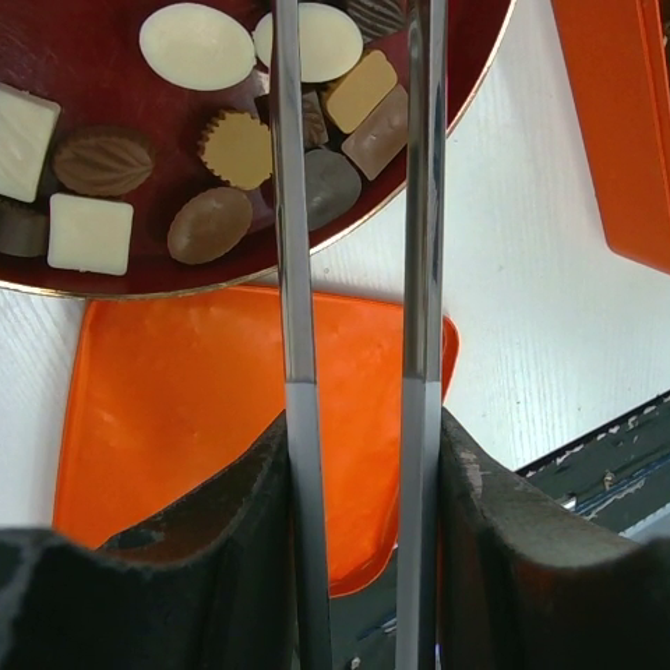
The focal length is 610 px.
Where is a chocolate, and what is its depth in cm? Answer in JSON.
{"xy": [103, 159], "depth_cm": 21.2}
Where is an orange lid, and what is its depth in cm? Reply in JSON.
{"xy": [177, 401], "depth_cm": 27.7}
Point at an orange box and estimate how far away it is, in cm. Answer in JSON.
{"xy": [624, 35], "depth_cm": 25.5}
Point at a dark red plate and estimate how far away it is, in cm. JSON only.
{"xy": [53, 48], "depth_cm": 20.5}
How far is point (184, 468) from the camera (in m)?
0.293
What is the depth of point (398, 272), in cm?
30.5
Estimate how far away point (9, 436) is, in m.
0.255
